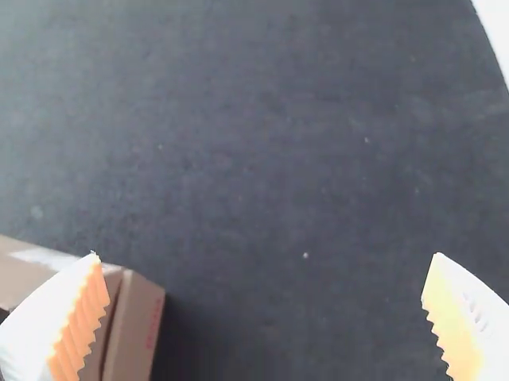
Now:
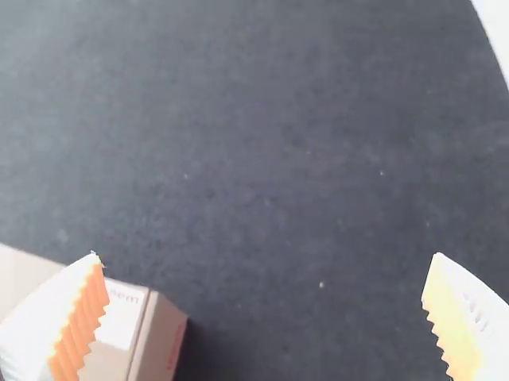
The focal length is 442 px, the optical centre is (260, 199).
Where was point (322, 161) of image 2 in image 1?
[303, 128]
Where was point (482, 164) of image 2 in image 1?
[471, 132]
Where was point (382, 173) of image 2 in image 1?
[366, 140]
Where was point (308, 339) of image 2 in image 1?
[293, 314]
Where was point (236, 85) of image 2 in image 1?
[214, 54]
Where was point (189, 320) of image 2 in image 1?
[167, 294]
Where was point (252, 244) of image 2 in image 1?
[231, 215]
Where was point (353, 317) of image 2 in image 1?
[339, 290]
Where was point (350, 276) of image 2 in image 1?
[335, 247]
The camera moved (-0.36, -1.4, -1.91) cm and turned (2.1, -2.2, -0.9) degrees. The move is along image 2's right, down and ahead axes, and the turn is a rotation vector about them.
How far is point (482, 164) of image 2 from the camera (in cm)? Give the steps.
Match in image 1: (471, 132)
Lens distortion: too large to triangulate
Depth ≈ 41.9 cm
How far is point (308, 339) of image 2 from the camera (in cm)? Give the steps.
Match in image 1: (293, 314)
Lens distortion: too large to triangulate
Depth ≈ 36.2 cm
